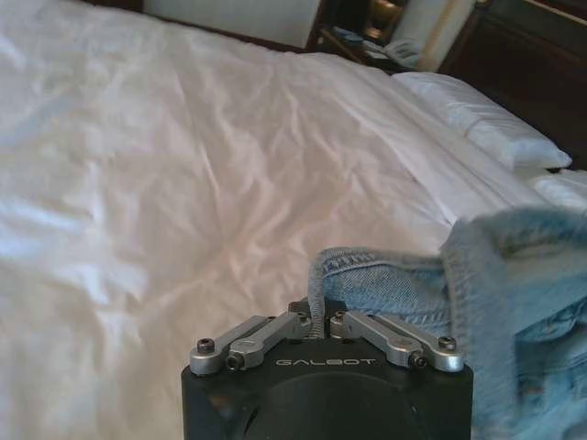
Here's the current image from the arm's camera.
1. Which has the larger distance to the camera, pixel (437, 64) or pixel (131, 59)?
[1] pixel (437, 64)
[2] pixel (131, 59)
[1] pixel (437, 64)
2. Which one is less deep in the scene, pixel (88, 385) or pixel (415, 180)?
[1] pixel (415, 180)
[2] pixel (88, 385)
[2] pixel (88, 385)
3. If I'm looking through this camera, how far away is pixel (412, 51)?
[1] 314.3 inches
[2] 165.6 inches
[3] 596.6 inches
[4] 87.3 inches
[4] 87.3 inches
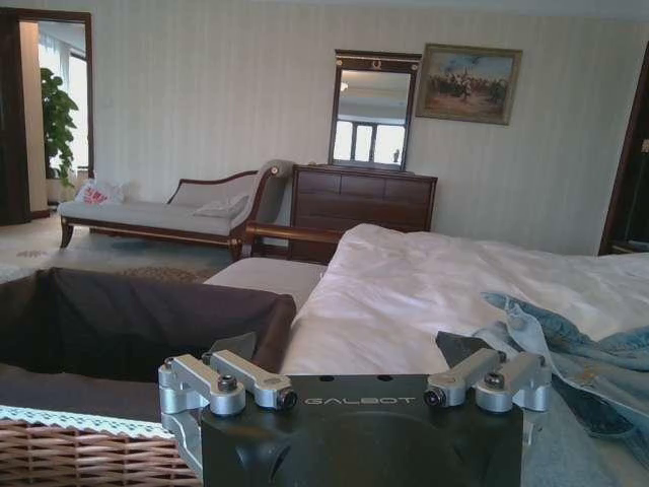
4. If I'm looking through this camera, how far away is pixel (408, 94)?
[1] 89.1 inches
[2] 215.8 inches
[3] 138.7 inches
[3] 138.7 inches
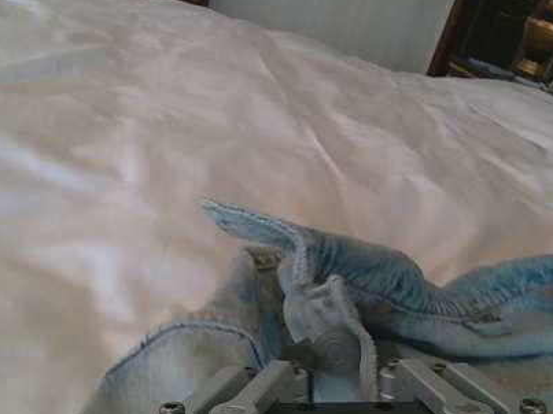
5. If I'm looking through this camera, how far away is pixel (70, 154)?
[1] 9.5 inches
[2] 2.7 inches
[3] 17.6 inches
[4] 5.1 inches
[3] 17.6 inches
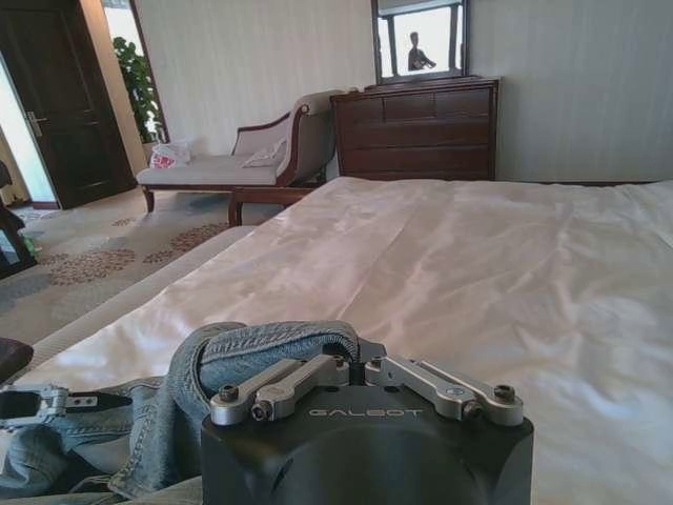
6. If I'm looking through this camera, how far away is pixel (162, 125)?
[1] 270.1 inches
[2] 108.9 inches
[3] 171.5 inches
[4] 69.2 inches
[3] 171.5 inches
